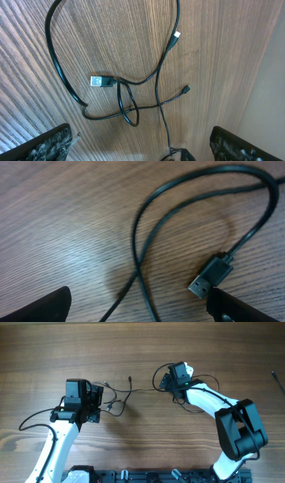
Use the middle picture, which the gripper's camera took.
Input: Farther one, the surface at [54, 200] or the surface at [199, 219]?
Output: surface at [54, 200]
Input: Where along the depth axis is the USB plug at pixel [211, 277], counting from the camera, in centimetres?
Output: 9.6
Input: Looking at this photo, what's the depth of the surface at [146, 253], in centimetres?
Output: 11.3
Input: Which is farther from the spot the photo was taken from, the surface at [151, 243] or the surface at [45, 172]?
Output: surface at [45, 172]
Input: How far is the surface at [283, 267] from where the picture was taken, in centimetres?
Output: 9.1
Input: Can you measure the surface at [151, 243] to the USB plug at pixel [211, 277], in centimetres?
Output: 4.8
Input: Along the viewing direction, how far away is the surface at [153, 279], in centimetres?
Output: 11.1
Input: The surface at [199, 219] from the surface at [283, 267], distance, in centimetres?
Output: 5.9
